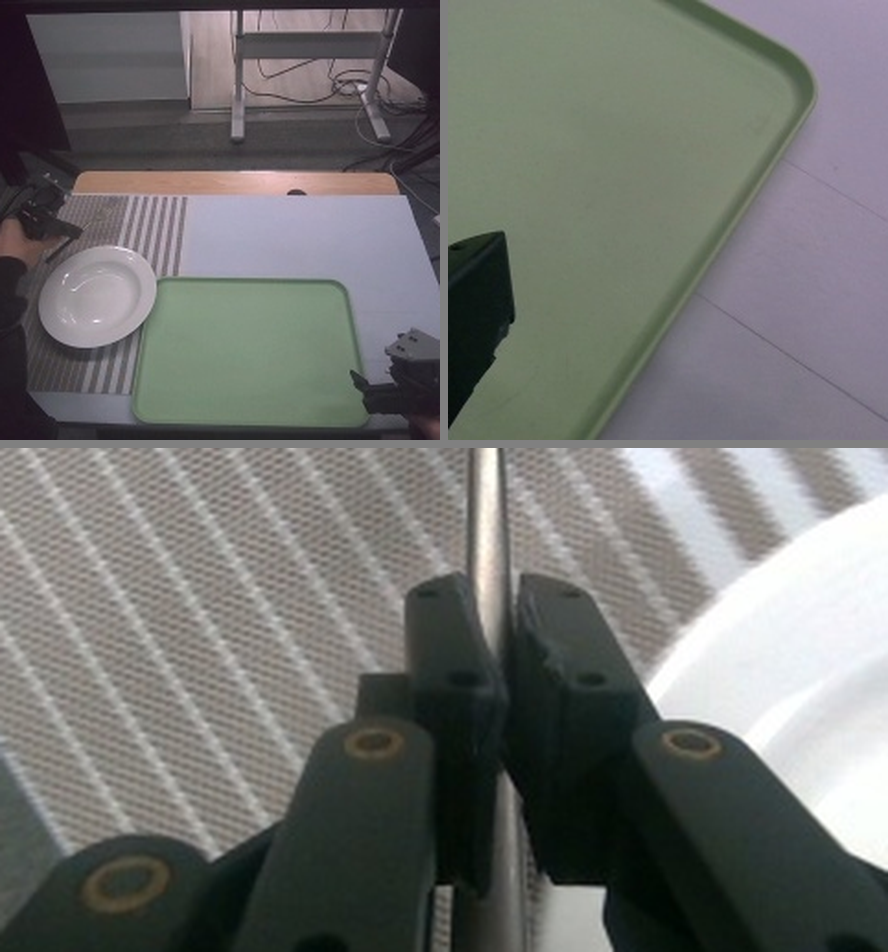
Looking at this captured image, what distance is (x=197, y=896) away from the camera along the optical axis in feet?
0.201

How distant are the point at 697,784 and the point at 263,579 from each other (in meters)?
0.116

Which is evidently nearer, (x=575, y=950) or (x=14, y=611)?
(x=575, y=950)

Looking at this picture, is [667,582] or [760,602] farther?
[667,582]

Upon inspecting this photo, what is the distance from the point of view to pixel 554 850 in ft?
0.291

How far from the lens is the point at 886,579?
0.132 m

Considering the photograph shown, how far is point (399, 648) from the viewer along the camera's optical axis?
0.531 feet

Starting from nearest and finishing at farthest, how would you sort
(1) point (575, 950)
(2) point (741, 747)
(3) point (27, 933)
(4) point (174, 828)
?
(3) point (27, 933) → (2) point (741, 747) → (1) point (575, 950) → (4) point (174, 828)

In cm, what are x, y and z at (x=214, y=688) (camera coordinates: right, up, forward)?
(-5.1, 0.3, 15.8)

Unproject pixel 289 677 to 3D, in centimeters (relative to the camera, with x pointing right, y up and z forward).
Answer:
(-3.4, 0.5, 16.0)

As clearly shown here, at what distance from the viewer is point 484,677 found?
8.7cm

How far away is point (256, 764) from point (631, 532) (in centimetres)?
10.0

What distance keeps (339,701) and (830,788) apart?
10.7 centimetres

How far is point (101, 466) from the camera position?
0.159 m

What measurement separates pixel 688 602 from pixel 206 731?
0.112 metres

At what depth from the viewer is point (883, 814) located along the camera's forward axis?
6.07 inches

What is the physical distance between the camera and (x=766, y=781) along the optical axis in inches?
2.83

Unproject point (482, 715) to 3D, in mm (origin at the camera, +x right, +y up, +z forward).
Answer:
(4, -2, 84)

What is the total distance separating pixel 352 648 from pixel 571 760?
86mm

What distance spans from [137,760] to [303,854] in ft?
0.355

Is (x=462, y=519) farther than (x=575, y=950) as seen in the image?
Yes

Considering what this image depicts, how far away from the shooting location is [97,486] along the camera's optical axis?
15.9 centimetres

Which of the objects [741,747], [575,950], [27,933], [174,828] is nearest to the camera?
[27,933]
